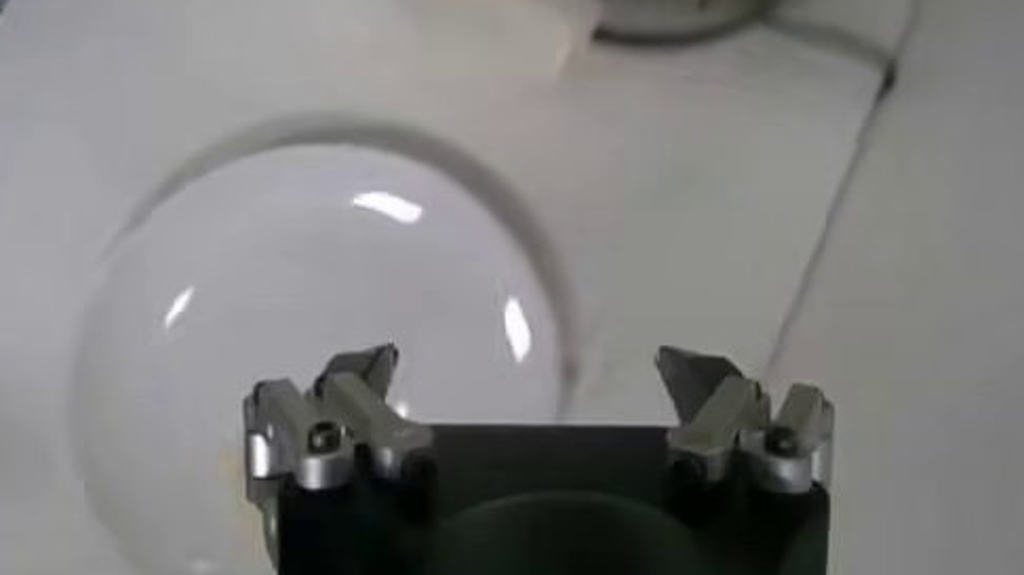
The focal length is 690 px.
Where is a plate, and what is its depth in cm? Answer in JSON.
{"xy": [323, 251], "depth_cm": 46.7}
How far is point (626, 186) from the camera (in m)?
0.52
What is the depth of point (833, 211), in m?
0.54
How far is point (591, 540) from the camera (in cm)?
12.6
